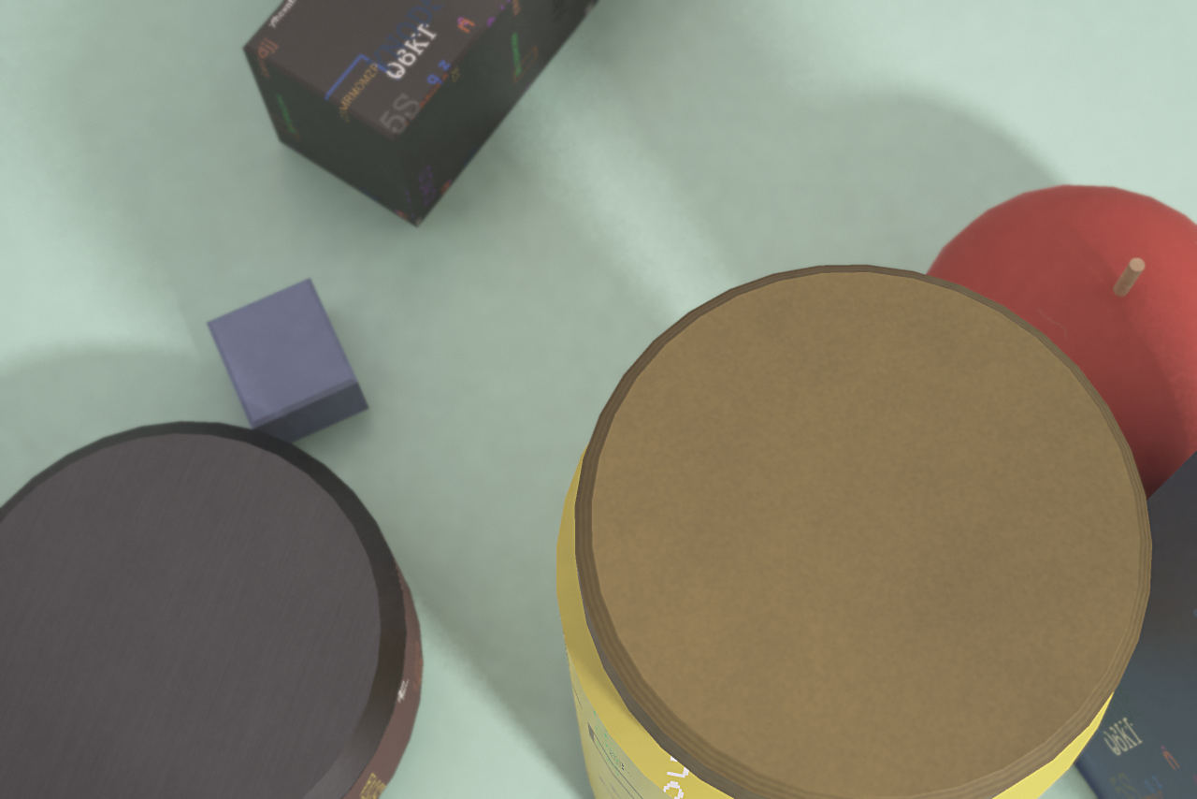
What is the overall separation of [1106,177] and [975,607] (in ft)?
0.672

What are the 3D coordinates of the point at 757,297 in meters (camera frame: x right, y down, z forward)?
(0.019, -0.012, 0.197)

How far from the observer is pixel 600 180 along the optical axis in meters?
0.364

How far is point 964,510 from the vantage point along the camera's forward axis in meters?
0.187

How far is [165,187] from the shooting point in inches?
14.36

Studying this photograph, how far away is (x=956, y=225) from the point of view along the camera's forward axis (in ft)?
1.175

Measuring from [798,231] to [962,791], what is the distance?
198mm

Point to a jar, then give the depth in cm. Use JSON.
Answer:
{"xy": [849, 550], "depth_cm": 18.5}

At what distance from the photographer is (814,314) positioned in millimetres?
196

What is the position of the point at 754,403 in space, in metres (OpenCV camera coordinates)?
(0.018, 0.000, 0.192)

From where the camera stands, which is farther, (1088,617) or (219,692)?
(219,692)

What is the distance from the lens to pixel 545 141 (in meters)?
0.367

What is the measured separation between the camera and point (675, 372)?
0.193 m

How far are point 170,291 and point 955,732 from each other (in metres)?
0.228

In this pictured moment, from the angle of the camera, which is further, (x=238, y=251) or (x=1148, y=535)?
(x=238, y=251)

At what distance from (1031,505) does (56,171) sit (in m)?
0.255

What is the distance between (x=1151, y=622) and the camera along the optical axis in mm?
249

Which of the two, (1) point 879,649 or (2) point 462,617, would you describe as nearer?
(1) point 879,649
